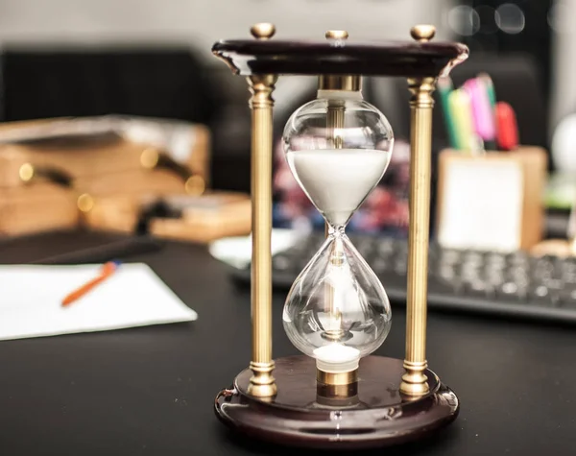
Is the hourglass glass bulb seen at column 338, row 188 or the hourglass seen at column 339, row 272 the larger object?

The hourglass.

Distance of the orange pen seen at column 91, row 283 relative to the hourglass glass bulb seen at column 338, row 188? Answer in millimeters.

Around 353 mm.

How long is the dark wooden top cap? Answer in millimeters.

Around 125 mm.

